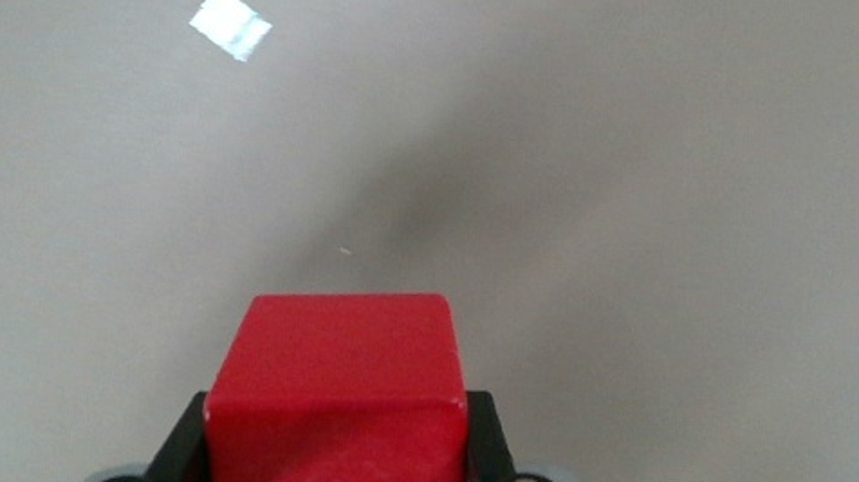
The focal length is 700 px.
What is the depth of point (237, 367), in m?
0.142
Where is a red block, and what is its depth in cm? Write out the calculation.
Pixel: (336, 403)
Opposite edges: (208, 441), (464, 441)
Span in the image = 464 - 208 = 256 px
Physical span ≈ 4.8 cm
Distance = focal length × physical span / span in the image = 700 × 4.8 / 256 = 13.1 cm
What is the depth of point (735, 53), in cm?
37.5
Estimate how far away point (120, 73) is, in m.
0.348
